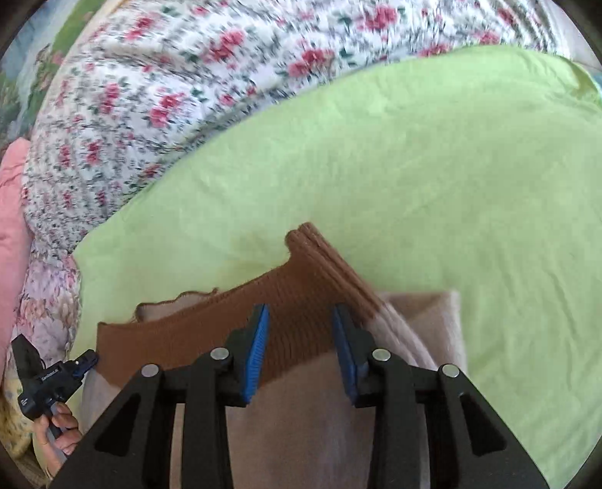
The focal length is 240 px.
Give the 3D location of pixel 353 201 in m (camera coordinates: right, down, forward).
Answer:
(0.044, -0.036, 0.194)

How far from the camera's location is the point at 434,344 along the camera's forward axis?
9.5 cm

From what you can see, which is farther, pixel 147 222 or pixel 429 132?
pixel 147 222

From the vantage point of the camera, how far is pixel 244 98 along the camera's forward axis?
23.1 cm

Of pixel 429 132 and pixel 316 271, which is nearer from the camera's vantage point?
pixel 316 271

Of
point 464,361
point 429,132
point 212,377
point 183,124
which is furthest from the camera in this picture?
point 183,124

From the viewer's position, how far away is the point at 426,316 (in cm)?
10.6

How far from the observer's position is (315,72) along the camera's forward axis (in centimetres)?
21.3

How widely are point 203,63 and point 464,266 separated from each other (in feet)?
1.043

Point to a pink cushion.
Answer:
[9, 226]

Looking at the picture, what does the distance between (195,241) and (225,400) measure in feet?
0.775

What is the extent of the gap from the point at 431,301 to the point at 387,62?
0.848 ft

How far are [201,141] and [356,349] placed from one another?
0.976ft

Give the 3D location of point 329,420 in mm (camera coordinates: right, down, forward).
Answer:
(15, 91, 98)

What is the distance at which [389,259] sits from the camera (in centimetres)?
15.3

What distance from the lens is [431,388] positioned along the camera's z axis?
0.209 ft

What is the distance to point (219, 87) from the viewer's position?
0.219 metres

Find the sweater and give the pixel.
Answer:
[301,437]

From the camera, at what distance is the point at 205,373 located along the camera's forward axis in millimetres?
67

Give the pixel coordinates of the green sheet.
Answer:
[416,168]
